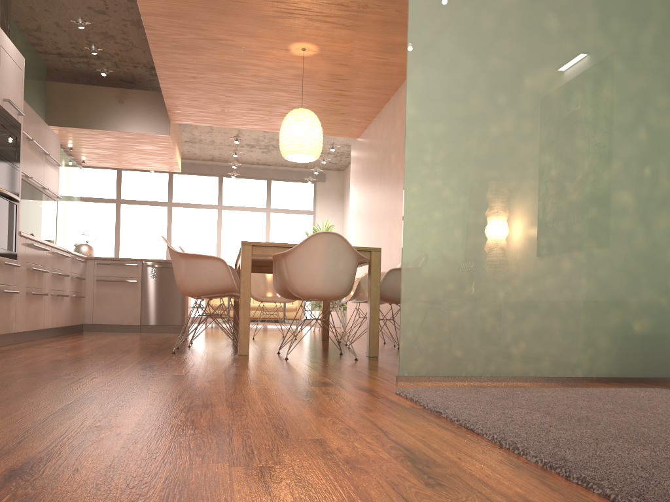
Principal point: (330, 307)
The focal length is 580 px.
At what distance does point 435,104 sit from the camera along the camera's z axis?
2837 mm

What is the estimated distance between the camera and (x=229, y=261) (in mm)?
12228

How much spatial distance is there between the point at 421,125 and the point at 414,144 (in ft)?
0.34

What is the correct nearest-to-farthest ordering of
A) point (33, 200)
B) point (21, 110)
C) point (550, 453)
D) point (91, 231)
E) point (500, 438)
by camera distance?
1. point (550, 453)
2. point (500, 438)
3. point (21, 110)
4. point (33, 200)
5. point (91, 231)

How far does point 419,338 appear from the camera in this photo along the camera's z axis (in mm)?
2822

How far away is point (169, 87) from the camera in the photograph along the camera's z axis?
6484mm

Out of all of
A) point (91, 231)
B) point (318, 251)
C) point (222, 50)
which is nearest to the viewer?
point (318, 251)

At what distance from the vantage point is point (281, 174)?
12392mm

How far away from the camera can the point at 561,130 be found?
9.73ft

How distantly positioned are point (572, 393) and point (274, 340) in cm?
398

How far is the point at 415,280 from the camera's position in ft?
9.25

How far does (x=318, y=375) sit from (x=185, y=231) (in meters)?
9.75

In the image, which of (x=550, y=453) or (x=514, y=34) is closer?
(x=550, y=453)

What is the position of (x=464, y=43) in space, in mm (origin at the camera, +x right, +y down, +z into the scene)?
(663, -1309, 2865)

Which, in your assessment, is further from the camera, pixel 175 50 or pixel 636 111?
pixel 175 50

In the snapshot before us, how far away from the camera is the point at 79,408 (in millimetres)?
1853

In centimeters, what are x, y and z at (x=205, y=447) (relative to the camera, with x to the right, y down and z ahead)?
(-30, 34, 139)

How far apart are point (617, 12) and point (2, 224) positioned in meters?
4.21

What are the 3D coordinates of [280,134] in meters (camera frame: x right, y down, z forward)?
(-0.47, -1.60, 5.36)

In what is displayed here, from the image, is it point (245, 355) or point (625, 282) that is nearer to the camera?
point (625, 282)

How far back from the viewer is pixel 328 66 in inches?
229

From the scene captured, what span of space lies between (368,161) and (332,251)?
161 inches

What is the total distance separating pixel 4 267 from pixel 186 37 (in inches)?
103
